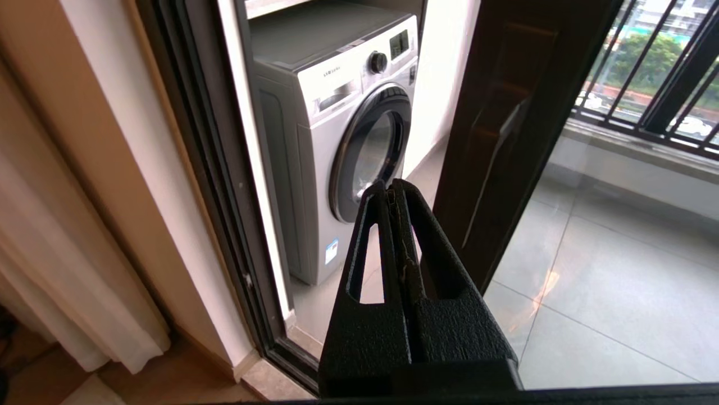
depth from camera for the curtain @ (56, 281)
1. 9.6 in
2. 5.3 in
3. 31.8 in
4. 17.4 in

3

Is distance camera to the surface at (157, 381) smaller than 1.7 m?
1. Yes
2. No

1

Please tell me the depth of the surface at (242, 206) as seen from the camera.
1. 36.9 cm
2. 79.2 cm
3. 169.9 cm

2

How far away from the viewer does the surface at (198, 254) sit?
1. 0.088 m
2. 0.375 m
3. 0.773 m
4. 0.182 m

3

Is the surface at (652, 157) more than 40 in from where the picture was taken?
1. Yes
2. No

1

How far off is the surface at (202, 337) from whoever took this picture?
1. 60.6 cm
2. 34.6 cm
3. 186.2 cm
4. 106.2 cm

4

